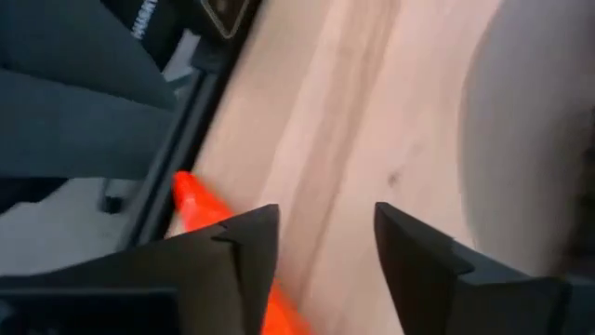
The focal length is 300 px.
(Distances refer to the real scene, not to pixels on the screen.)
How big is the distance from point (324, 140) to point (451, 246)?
5.36 inches

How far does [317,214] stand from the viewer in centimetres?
19.3

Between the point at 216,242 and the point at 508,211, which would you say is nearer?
the point at 216,242

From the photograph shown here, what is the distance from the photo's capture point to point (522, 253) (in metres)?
0.172

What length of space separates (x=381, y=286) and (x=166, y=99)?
20.1 centimetres

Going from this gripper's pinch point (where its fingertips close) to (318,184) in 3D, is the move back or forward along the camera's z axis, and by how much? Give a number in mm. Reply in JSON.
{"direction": "forward", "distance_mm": 88}

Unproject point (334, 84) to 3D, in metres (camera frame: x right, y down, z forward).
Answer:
(0.026, -0.058, 0.209)

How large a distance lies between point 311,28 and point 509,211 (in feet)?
0.580

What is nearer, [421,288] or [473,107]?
[421,288]

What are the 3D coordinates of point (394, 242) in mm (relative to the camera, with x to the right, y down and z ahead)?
(28, 21, 86)

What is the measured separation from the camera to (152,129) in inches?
9.25

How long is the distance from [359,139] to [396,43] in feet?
0.242

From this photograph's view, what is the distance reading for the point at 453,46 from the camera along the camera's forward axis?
202mm

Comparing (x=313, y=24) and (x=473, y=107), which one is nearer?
(x=473, y=107)

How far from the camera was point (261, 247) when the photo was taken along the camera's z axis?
78 millimetres

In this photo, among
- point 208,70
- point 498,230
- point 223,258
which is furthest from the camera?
point 208,70

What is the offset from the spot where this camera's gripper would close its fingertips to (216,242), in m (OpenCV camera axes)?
(-0.030, -0.001, -0.038)

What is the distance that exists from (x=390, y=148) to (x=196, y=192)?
0.127m

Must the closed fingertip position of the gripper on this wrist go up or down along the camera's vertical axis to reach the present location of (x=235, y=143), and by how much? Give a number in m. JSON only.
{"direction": "up", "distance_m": 0.036}

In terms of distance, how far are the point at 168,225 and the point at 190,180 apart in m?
0.035

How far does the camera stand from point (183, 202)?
7.42 inches

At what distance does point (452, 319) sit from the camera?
2.42 inches

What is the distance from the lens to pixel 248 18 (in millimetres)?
218

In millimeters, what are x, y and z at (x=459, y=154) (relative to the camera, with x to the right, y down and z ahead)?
(102, -9, 188)

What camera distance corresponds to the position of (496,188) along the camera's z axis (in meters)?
0.181

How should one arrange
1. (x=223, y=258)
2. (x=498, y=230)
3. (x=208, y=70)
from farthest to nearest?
(x=208, y=70) > (x=498, y=230) > (x=223, y=258)

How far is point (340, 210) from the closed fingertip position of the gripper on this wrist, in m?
0.085
